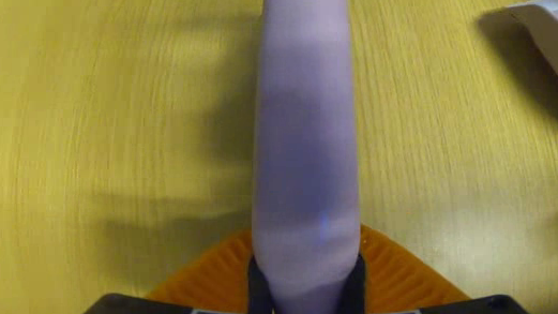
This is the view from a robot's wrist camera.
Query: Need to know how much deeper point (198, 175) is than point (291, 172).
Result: approx. 7.8 cm
